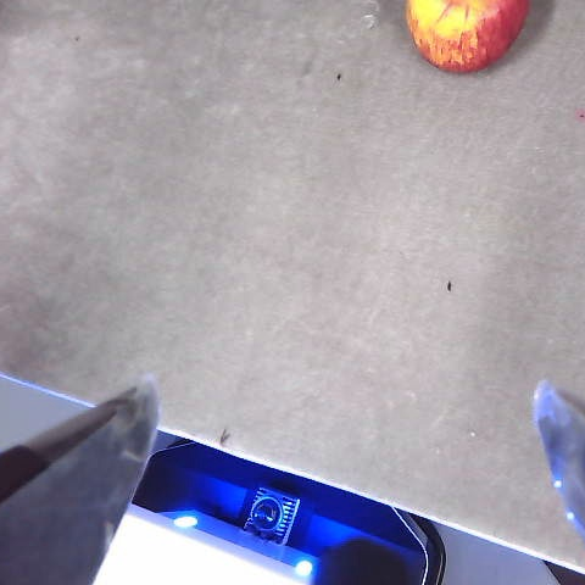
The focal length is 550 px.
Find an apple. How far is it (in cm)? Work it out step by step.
Location: (461, 35)
Edges: (412, 35), (517, 35)
Span in pixels = 517 - 412 = 105 px
True span ≈ 6.1 cm
Depth = focal length × true span / span in pixels = 550 × 6.1 / 105 = 32.0 cm
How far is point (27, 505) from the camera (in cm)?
6.8
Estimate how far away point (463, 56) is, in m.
0.33
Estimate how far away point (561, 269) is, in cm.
31.8
